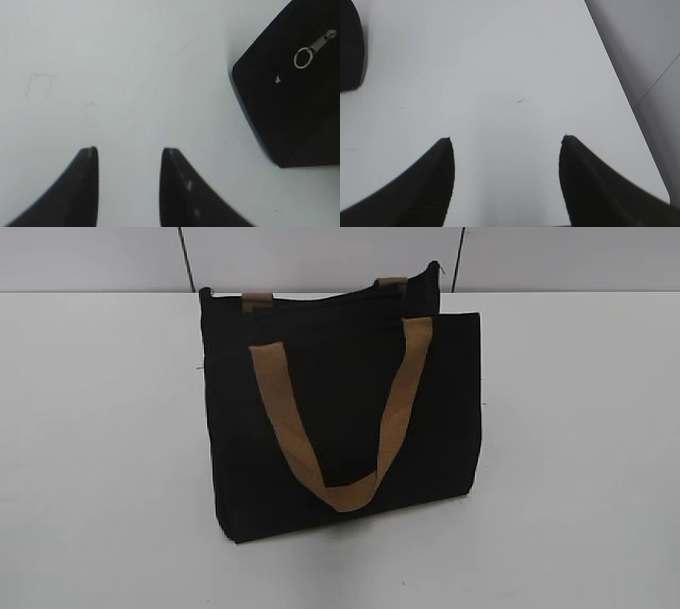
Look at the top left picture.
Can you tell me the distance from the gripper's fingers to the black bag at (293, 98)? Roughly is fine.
284 mm
